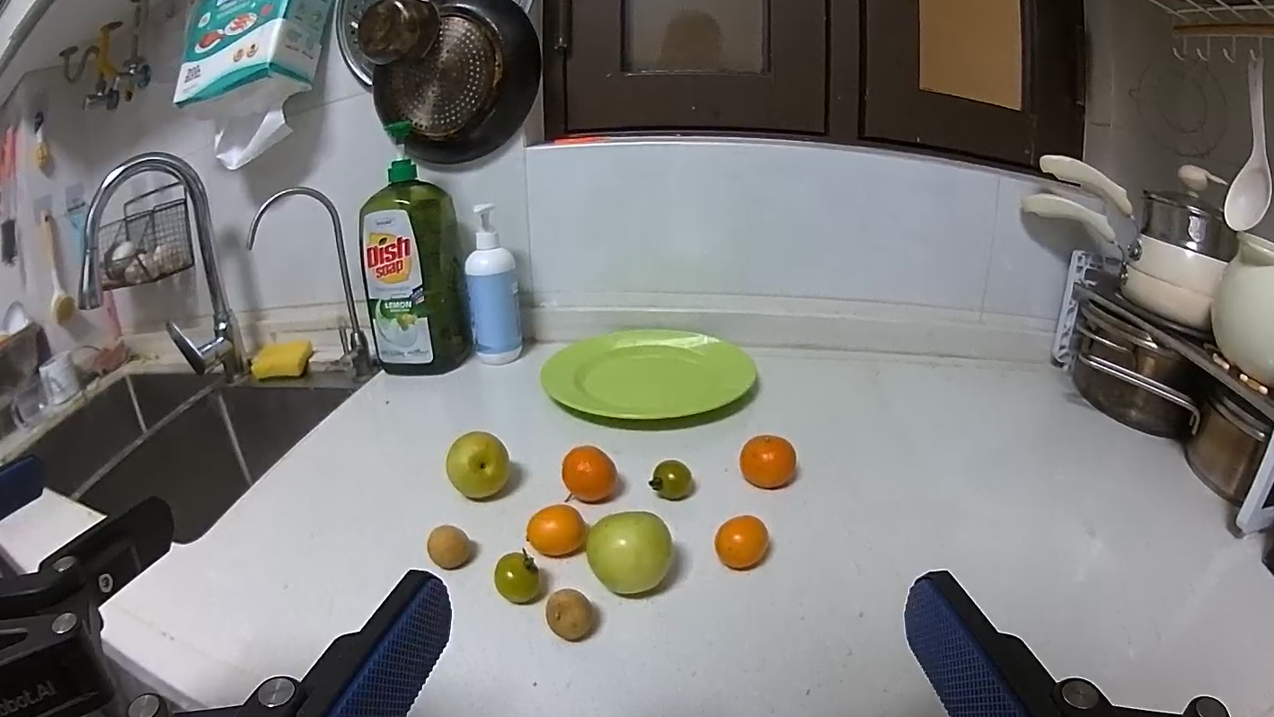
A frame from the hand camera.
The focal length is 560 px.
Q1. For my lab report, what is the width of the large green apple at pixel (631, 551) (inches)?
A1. 1.9 inches.

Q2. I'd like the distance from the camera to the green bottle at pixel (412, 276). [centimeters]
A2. 54.3 centimeters.

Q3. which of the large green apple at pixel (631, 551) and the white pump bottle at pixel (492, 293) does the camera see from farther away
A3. The white pump bottle.

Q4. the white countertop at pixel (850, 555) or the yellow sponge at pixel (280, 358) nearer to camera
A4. The white countertop.

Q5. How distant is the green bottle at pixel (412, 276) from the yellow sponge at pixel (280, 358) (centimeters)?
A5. 30.1 centimeters.

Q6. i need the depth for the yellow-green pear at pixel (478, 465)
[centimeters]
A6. 37.6 centimeters.

